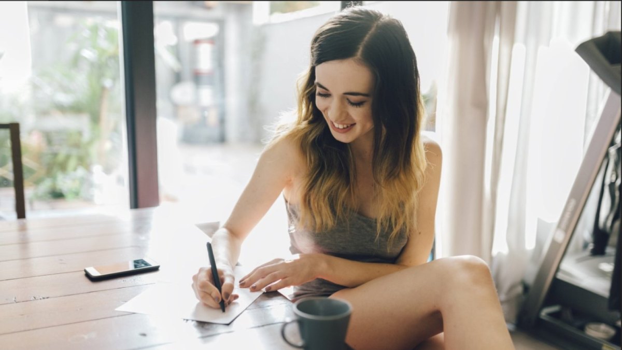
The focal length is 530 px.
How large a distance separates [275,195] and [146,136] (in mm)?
1036

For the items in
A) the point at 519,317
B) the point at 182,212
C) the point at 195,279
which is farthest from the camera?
the point at 519,317

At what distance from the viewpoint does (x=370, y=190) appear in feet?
4.64

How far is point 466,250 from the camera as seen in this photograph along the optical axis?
8.33ft

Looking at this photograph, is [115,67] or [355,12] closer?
[355,12]

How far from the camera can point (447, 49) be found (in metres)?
2.45

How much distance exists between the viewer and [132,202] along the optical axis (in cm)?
228

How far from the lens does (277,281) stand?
42.9 inches

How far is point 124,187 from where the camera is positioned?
2.33 metres

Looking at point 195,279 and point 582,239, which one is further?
point 582,239

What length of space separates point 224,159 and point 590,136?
5.40ft

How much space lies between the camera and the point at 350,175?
4.59 ft

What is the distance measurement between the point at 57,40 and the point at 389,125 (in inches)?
59.2

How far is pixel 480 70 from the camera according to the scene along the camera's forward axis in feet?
7.95

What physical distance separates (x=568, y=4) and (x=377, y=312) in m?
2.13

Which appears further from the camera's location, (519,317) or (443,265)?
(519,317)

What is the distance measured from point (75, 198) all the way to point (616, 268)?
7.38 ft

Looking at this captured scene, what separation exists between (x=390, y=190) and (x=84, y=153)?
147cm

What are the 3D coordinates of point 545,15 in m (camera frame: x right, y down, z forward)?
(1.11, -0.76, 2.53)

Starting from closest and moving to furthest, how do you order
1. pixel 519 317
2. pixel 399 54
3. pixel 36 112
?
1. pixel 399 54
2. pixel 36 112
3. pixel 519 317

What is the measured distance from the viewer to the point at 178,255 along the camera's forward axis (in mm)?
1291

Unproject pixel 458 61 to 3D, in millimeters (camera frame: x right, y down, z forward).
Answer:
(674, -517, 2426)

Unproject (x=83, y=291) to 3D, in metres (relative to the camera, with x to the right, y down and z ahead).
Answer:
(-0.45, 0.23, 1.05)
